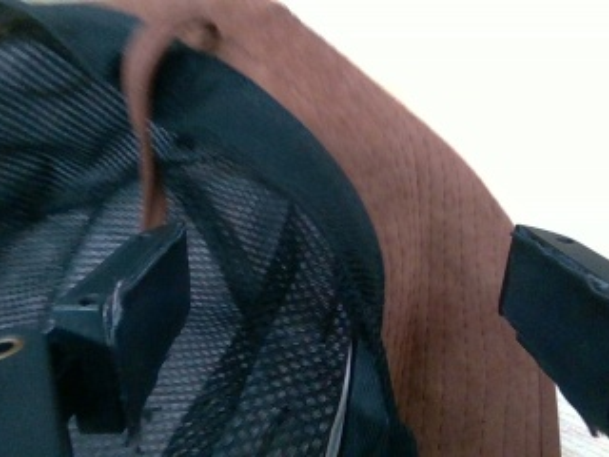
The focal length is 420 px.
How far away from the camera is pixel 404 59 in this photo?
21.2 cm

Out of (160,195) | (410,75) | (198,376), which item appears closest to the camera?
(198,376)

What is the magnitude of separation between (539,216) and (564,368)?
0.11 metres

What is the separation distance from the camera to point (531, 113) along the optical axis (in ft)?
0.64

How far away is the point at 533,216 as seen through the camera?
172 mm

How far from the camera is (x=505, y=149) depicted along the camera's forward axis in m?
0.19

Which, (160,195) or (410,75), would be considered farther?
(410,75)

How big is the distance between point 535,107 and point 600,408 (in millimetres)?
165

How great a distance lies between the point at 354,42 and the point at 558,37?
107 mm

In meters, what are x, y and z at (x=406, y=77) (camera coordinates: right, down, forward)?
(0.051, -0.076, 0.207)

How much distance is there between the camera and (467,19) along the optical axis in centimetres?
22.3

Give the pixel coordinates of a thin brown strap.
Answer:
[145, 136]

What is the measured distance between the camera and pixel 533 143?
0.617ft

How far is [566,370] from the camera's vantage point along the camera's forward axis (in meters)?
0.08

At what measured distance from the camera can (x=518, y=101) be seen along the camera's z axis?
198mm

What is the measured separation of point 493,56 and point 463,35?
20 millimetres

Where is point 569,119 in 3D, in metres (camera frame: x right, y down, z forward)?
(0.125, -0.052, 0.193)
